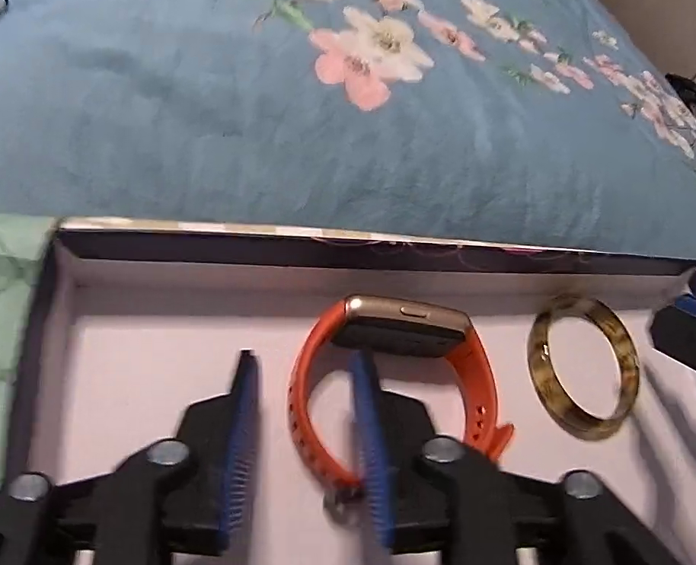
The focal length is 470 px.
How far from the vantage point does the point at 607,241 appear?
0.383 metres

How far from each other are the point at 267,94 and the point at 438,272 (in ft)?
0.678

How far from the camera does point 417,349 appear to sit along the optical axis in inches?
5.95

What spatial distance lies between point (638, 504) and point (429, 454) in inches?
5.98

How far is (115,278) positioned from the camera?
13.0 cm

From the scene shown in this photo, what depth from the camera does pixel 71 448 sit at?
113mm

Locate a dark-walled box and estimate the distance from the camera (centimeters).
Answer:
(375,254), 14.8 centimeters

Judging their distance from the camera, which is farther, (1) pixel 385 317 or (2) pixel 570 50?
(2) pixel 570 50

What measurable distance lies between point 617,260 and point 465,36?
42.6cm

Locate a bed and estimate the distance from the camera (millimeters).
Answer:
(185,56), 287 millimeters

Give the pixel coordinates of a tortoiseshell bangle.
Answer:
(585, 366)

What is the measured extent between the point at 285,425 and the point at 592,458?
125 millimetres

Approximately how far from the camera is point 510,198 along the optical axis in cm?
35.2

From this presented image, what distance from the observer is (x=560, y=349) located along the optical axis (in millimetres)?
184

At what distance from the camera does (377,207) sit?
0.317m

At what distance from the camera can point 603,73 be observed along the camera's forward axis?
618 mm

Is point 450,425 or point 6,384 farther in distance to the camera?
point 450,425

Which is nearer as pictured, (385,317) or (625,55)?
(385,317)

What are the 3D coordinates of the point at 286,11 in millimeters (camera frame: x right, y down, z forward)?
(-47, -222, 337)

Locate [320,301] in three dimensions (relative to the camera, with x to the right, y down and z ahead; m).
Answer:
(-0.009, 0.007, 0.158)

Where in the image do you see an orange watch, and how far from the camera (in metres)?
[398, 362], 0.158 metres
